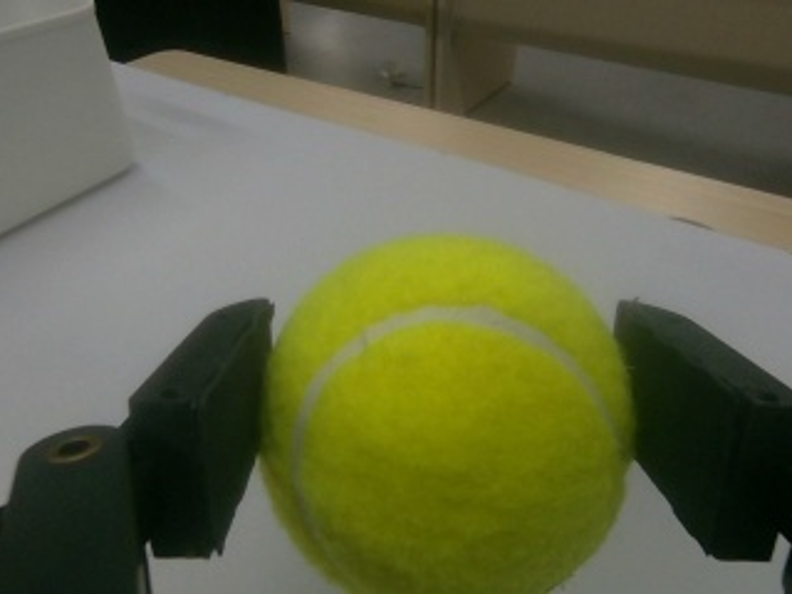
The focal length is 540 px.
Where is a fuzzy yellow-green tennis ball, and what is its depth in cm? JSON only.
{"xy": [449, 419], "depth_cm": 7.1}
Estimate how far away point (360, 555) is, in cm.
7.5
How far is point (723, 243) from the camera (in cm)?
27.8
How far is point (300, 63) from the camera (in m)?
2.396
